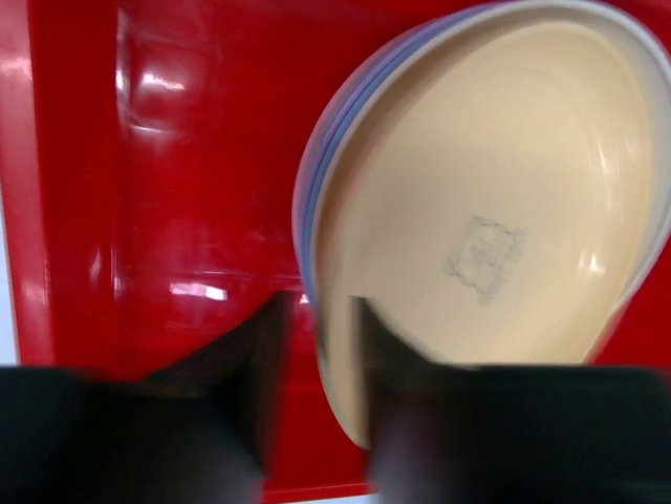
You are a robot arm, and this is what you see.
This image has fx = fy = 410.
The photo places point (593, 173) at a depth of 20 centimeters.
The distance from point (177, 42) to point (194, 318) is 15 centimeters.
Point (84, 232) is at a depth of 18 centimeters.
As far as I can tell, point (358, 42) is 21 centimeters from the camera.
